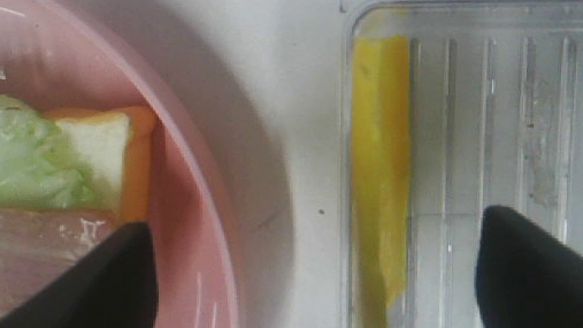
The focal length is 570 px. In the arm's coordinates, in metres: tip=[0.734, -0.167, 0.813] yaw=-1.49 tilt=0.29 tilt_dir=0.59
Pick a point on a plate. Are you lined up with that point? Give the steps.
Plate: at (10, 36)
Going straight down, the gripper lands at: (332, 181)
Gap right in the picture ≈ -0.107 m
Gap up in the picture ≈ 0.046 m
Picture right, in the arm's axes = (cos(yaw), sin(yaw)) = (cos(-1.49), sin(-1.49)) = (0.081, -0.997)
Picture up, in the arm's axes = (-sin(yaw), cos(yaw)) = (0.997, 0.081)
Move = gap right * picture right + gap up * picture up = -0.107 * (0.081, -0.997) + 0.046 * (0.997, 0.081) = (0.037, 0.110) m
Target = tip + move = (0.734, -0.167) + (0.037, 0.110) = (0.771, -0.057) m
Length of the move = sqrt(0.037^2 + 0.110^2) = 0.116 m
Lined up (within 0.02 m)? 0.116 >= 0.02, so no
